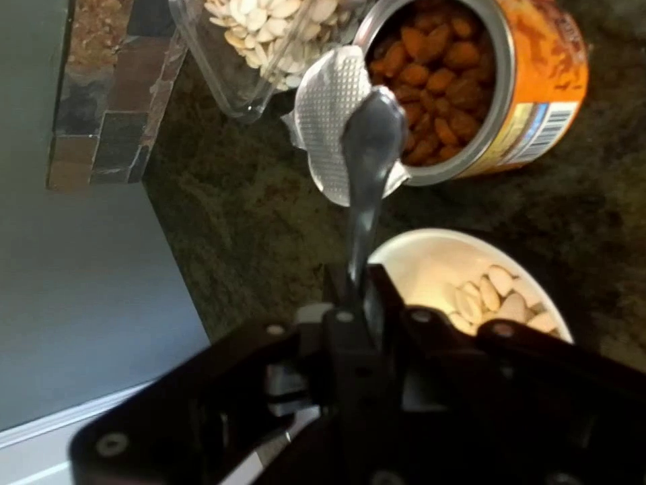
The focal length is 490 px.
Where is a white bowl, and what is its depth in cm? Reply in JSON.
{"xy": [423, 265], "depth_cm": 24.7}
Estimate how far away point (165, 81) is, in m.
0.513
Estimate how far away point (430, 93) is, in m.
0.221
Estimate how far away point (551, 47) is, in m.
0.192
